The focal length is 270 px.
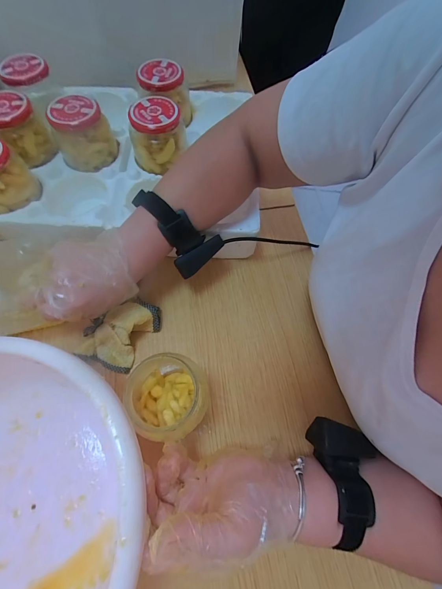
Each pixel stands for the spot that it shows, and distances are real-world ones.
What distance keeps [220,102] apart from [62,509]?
25.35 inches

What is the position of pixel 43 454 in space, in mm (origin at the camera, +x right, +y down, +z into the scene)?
(-212, 191, 326)

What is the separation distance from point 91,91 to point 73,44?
0.08m

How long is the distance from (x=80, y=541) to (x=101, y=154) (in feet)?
1.63

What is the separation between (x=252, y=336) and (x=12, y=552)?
355mm

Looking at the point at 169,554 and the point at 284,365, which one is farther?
the point at 284,365

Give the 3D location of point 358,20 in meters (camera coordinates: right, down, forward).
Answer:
(0.425, -0.849, 0.845)

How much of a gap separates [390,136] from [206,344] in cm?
30.6

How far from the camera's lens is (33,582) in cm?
28.0

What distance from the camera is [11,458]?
12.56 inches

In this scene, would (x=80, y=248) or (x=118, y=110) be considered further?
(x=118, y=110)

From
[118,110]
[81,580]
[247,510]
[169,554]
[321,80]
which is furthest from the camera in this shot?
[118,110]

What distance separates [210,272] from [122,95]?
37.5cm

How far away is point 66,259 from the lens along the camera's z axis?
0.29 meters

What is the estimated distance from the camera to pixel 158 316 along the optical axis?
0.39 m

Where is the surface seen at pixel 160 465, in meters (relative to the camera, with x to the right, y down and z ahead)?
(-0.055, 0.156, 0.247)

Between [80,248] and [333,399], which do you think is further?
[333,399]

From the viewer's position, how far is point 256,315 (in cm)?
40.9

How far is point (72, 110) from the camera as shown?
380 mm

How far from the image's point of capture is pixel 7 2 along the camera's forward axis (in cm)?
40.9

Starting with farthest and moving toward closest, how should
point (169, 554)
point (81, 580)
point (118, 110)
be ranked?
point (118, 110) → point (81, 580) → point (169, 554)

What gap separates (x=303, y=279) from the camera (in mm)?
430

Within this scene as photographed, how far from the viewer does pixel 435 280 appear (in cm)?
20.4
